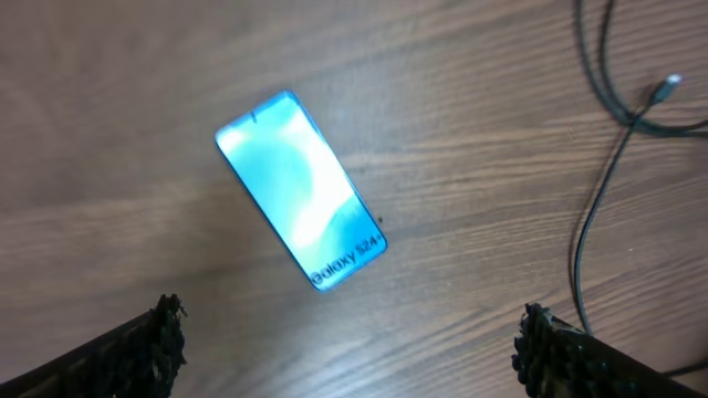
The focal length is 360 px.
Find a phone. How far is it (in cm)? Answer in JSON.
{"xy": [271, 144], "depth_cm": 29.2}
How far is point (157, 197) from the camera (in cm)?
28.9
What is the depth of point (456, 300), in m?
0.34
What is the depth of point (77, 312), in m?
0.29
